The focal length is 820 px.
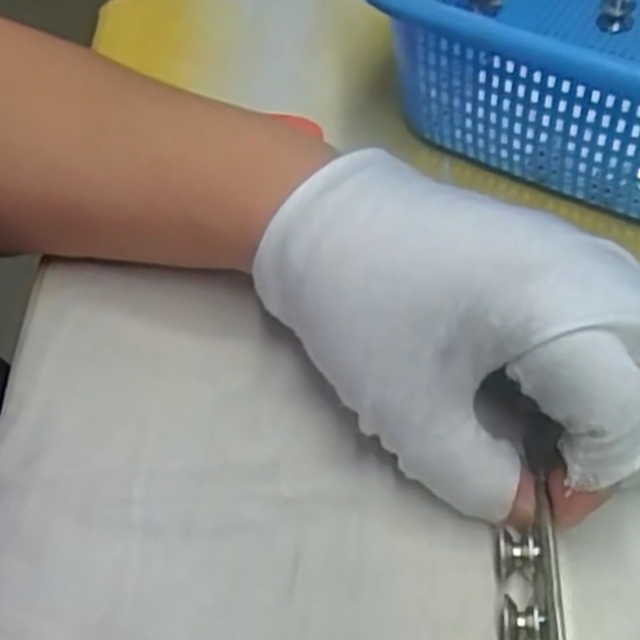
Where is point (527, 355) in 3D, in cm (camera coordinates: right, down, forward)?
(5.0, 0.9, 19.5)

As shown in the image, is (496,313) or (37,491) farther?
(37,491)

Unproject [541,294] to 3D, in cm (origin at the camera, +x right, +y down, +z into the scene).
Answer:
(5.3, -0.6, 19.5)

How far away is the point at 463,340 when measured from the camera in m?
0.202

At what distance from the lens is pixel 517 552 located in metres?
0.212

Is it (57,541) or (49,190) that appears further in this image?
(49,190)

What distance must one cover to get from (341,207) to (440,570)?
102 millimetres

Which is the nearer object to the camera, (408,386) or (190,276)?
(408,386)

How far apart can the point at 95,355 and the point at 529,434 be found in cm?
14.3

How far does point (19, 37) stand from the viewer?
0.304 meters

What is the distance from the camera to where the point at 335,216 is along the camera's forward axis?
0.224 metres

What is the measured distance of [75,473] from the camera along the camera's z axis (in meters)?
0.247

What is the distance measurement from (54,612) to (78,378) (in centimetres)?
7.7

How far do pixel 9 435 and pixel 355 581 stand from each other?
120 millimetres

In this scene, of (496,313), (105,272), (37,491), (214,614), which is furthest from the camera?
(105,272)

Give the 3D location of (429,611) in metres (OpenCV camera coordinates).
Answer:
(0.029, 0.077, 0.214)

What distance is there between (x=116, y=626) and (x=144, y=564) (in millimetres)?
18

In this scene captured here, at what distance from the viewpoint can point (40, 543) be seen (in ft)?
0.771

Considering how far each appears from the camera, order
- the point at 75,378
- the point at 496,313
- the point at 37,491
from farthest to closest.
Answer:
the point at 75,378
the point at 37,491
the point at 496,313

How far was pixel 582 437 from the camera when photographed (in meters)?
0.192

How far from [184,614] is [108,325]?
107 millimetres

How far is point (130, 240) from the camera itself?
272 mm

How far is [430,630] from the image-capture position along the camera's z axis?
0.691 feet
